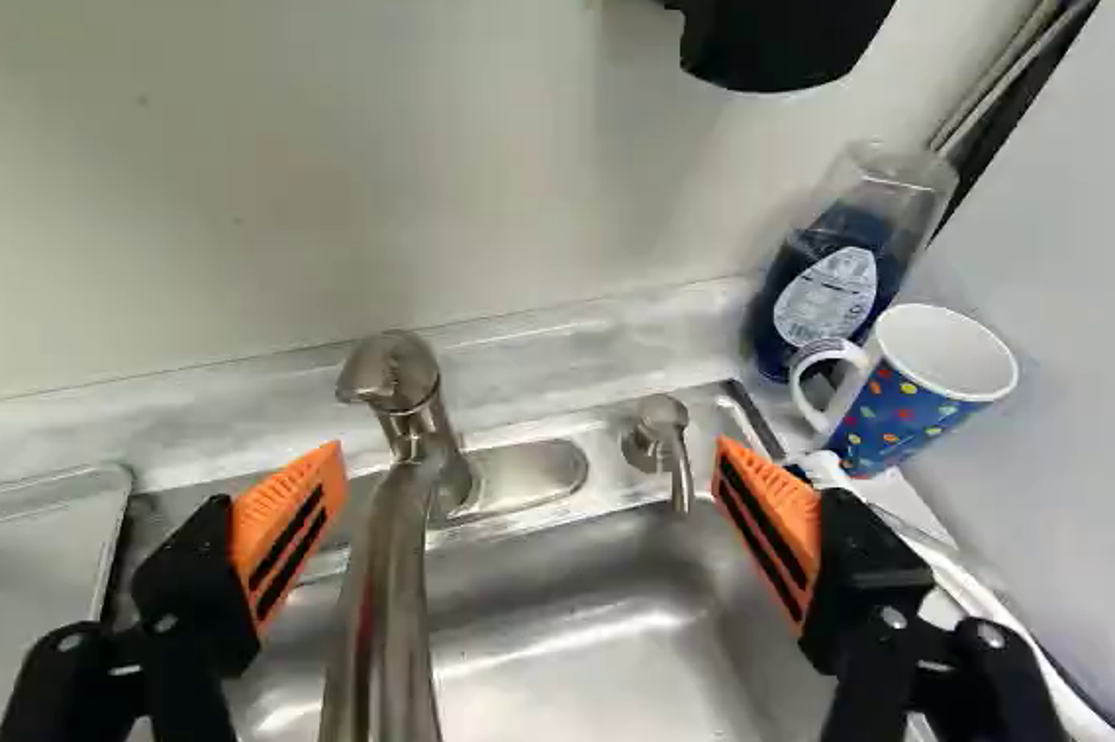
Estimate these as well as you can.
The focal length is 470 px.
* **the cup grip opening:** 9.2 cm
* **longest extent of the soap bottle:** 20.6 cm
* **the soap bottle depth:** 31.2 cm
